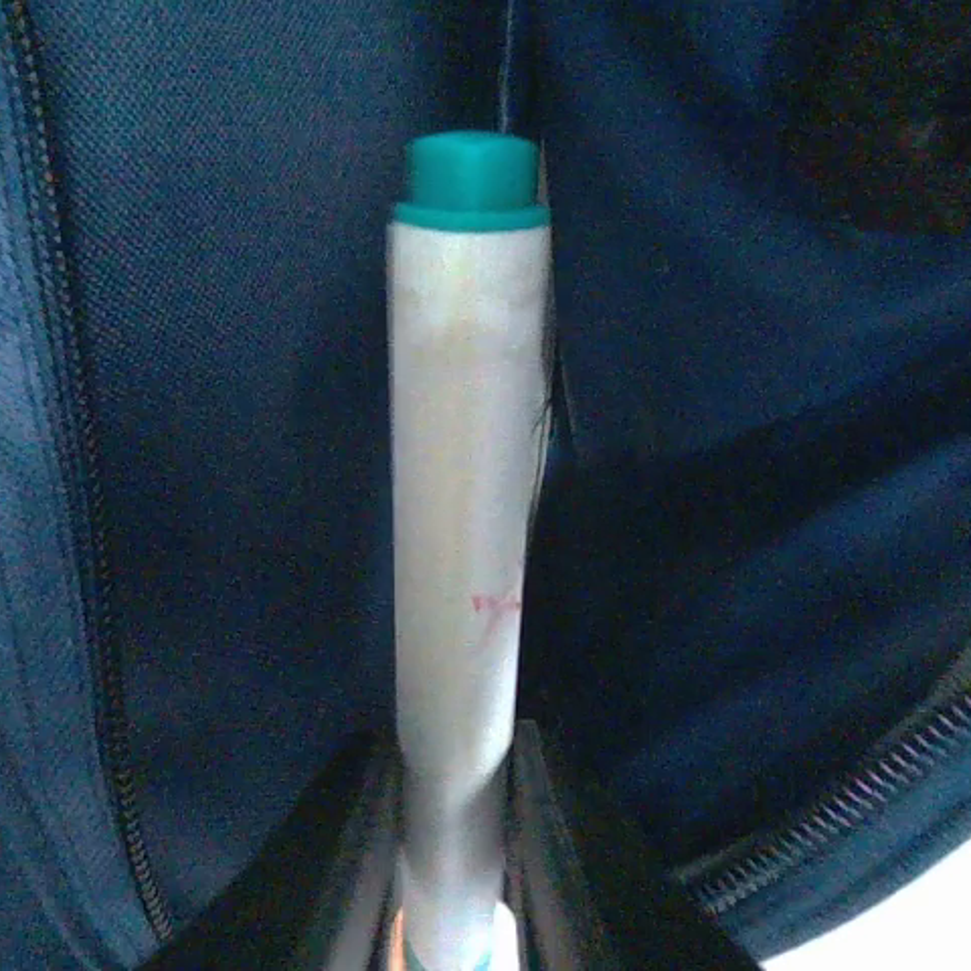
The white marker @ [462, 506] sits 1.5in from the gripper's fingertips.
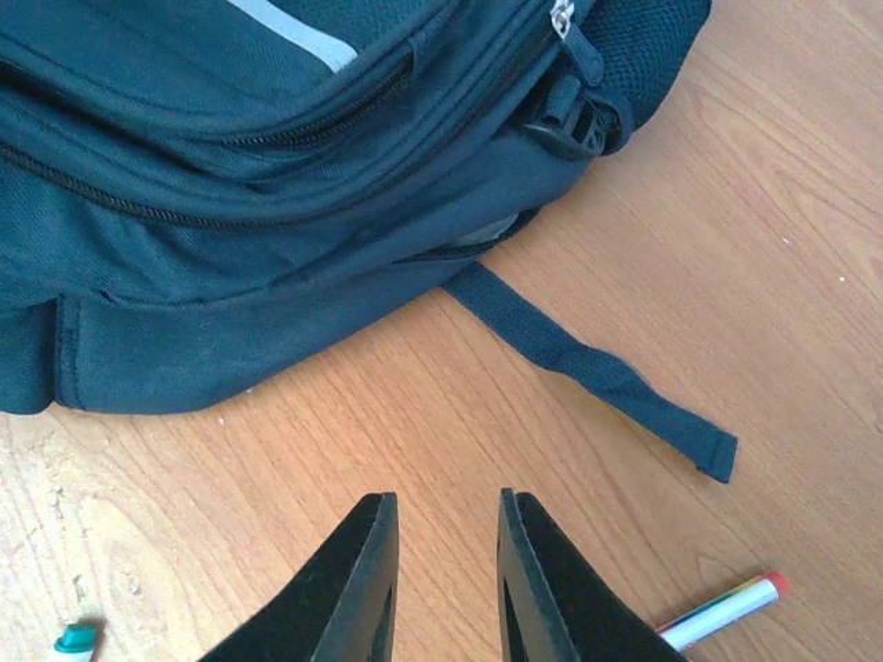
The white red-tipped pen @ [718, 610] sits 7.5in from the gripper's fingertips.
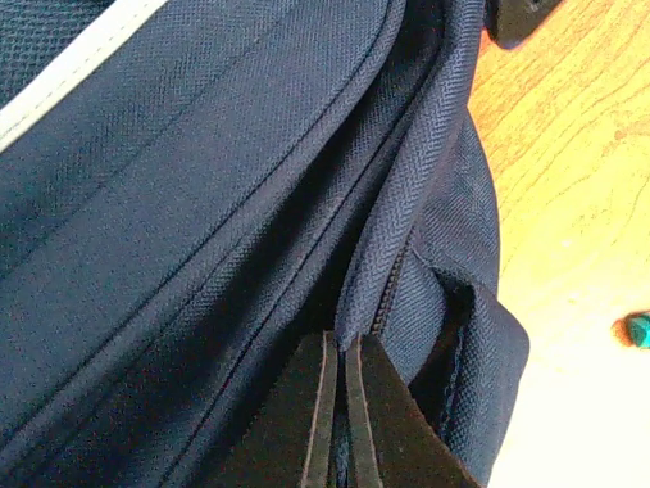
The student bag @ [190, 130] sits 2.5in from the gripper's fingertips.
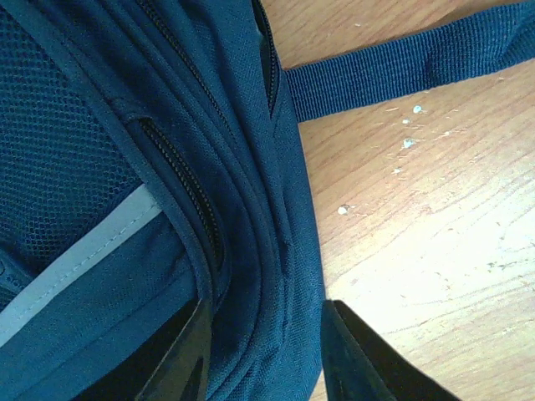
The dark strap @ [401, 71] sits 4.6in from the gripper's fingertips.
